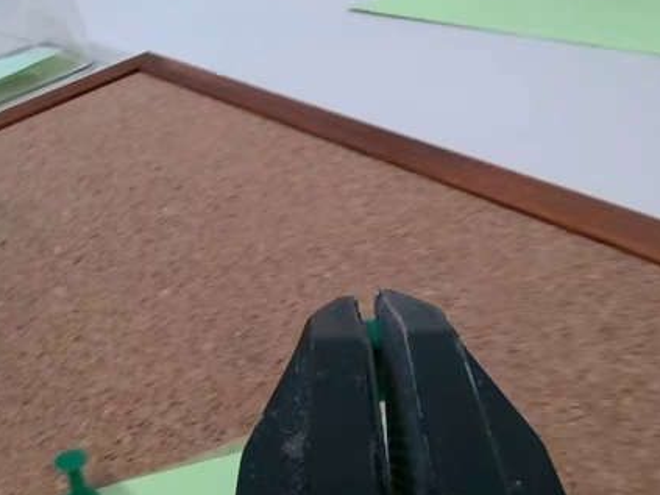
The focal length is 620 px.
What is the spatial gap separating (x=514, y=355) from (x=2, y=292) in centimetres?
15.8

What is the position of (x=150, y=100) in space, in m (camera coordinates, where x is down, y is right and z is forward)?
(-0.075, -0.092, 0.312)

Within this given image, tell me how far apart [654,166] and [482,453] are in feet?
0.663

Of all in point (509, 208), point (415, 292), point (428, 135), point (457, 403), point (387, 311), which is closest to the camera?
point (457, 403)

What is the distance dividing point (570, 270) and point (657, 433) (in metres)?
0.054

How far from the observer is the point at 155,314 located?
0.585ft

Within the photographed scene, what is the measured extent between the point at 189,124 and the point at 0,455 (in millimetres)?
175

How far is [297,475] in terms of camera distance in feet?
0.205

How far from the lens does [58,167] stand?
26.3 cm

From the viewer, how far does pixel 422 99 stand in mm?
298

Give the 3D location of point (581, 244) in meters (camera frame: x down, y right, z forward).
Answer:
(-0.001, 0.074, 0.183)

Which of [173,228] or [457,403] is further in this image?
[173,228]

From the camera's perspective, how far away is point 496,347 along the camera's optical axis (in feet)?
0.508

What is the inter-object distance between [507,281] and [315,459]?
12.3cm

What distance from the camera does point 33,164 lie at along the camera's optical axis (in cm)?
26.9

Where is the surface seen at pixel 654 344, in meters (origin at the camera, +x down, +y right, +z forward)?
(0.024, 0.079, 0.150)

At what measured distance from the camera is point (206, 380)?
0.156 meters

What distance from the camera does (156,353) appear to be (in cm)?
16.6

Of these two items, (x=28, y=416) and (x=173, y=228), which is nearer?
(x=28, y=416)

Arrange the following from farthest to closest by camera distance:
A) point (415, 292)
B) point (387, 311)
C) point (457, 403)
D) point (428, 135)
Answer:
point (428, 135) → point (415, 292) → point (387, 311) → point (457, 403)

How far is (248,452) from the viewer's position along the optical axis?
66mm

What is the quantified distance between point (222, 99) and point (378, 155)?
102 millimetres

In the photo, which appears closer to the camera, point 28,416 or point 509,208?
point 28,416
